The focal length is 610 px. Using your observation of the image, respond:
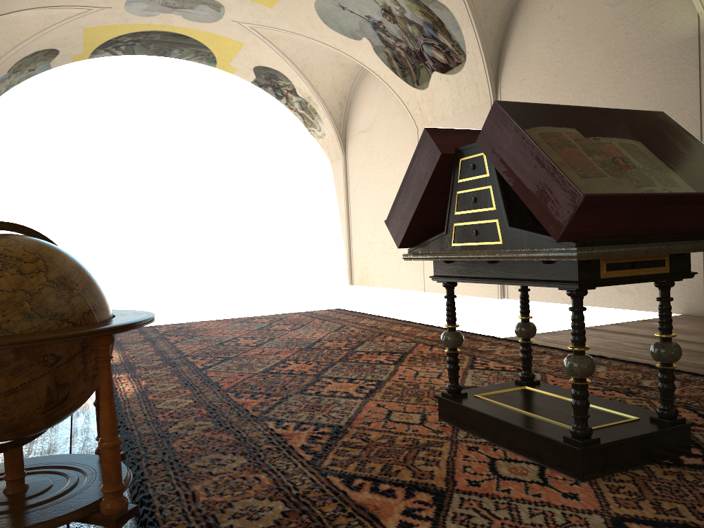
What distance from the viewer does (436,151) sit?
3.66m

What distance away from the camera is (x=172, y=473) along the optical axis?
3441 mm

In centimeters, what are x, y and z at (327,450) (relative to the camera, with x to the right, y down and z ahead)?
(-15, 106, 370)

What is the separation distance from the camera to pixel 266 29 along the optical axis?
16.3 meters

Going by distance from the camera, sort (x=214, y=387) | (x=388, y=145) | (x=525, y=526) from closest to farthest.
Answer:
1. (x=525, y=526)
2. (x=214, y=387)
3. (x=388, y=145)

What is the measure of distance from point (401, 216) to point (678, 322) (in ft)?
20.0

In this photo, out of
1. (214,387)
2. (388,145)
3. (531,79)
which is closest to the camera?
(214,387)

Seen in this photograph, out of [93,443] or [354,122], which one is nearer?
[93,443]

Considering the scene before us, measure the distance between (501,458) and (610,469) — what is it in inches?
22.5

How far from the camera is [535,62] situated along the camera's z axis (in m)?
11.7

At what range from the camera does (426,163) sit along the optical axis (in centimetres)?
378

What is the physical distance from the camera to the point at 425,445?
3.71 metres

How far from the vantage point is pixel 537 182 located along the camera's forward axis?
9.47 ft

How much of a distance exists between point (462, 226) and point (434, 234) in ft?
1.86

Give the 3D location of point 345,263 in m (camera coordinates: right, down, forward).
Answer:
(-0.22, -0.42, 20.37)

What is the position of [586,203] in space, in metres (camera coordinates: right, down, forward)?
(1.02, -0.32, 2.66)

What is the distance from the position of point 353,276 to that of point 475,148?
54.5ft

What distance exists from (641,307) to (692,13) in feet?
14.5

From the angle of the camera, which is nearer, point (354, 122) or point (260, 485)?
point (260, 485)

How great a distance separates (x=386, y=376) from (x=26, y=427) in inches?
143

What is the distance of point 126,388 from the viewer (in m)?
5.74

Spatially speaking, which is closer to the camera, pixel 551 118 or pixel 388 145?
pixel 551 118

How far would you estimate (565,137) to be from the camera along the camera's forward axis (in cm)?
303
